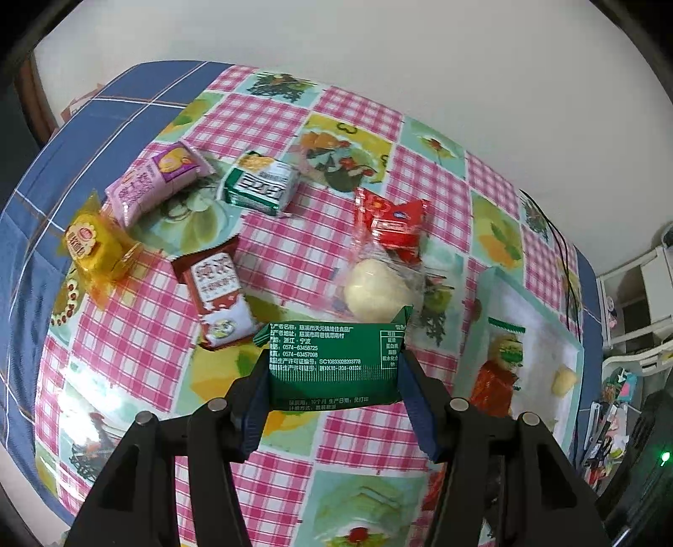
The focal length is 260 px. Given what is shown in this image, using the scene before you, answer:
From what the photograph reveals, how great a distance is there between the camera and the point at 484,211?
0.318 m

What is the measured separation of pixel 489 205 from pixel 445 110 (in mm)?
167

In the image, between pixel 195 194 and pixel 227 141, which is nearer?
pixel 195 194

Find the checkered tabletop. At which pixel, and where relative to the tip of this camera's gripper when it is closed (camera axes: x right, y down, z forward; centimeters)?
(139, 337), offset (-16.4, 0.5, 3.8)

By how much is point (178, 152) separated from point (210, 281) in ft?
0.455

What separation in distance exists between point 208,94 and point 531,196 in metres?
0.594

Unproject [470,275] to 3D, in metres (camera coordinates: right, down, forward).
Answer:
(0.162, -0.017, 0.281)

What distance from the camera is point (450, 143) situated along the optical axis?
1.133ft

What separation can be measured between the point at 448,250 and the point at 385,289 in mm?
135

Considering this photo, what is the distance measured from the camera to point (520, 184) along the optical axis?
37.4 cm

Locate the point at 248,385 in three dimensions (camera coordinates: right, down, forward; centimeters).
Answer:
(-3.1, 3.4, 8.5)

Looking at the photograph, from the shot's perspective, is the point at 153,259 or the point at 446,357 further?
the point at 446,357

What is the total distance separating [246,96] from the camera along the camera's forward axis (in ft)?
0.885

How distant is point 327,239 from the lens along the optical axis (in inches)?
9.48

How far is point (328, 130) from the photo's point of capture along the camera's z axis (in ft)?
0.919

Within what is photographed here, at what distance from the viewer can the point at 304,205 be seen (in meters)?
0.245

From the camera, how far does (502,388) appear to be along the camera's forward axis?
0.500 ft

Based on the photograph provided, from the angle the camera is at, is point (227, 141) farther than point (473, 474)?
Yes
